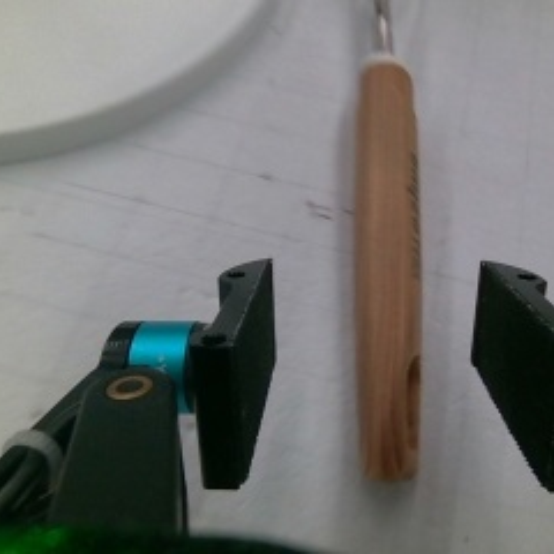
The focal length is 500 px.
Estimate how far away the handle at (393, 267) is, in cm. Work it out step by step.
Actual span ≈ 1.7 cm
Edge pixels: (356, 267), (418, 267)
Span in the image = 418 − 356 = 62 px
Distance = focal length × actual span / span in the image = 500 × 1.7 / 62 = 13.7 cm
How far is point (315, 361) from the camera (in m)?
0.14
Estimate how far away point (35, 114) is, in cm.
15.6
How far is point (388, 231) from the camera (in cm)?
13.6
